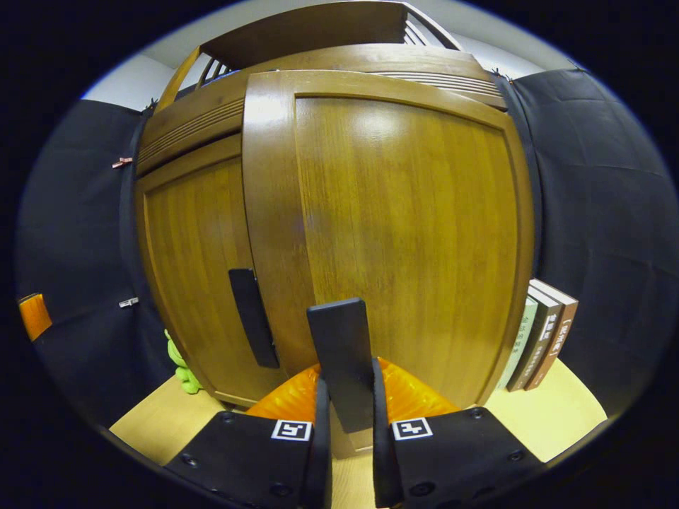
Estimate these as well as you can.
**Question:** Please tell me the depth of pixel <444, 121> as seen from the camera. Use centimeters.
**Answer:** 14.5 centimeters

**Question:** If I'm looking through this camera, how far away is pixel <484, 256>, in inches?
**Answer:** 7.1 inches

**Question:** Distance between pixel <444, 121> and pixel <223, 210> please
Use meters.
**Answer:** 0.250 meters

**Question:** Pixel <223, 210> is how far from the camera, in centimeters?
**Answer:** 23.5 centimeters

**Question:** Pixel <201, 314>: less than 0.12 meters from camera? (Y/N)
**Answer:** N

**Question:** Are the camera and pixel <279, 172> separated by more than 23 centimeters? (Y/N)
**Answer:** N

